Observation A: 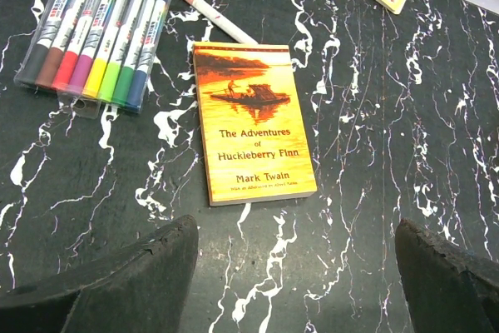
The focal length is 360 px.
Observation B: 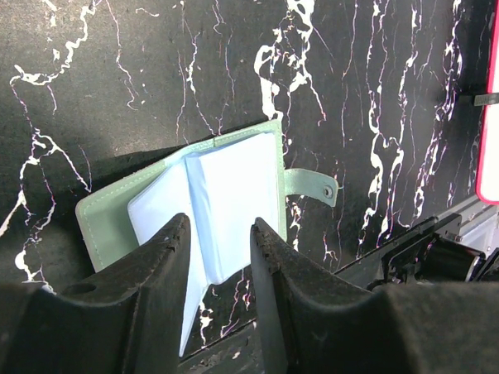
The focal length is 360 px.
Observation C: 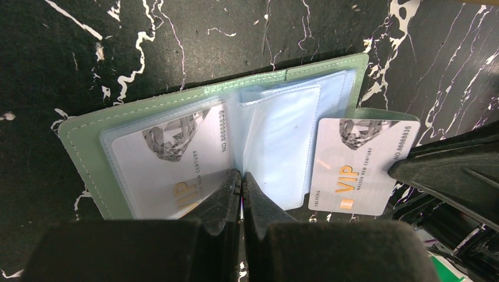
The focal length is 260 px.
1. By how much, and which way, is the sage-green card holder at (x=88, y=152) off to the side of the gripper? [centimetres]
It comes to 6.0 cm to the left.
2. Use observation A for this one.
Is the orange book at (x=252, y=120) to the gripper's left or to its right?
Left for the orange book at (x=252, y=120).
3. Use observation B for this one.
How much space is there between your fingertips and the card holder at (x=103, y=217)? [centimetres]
7.8 cm, roughly.
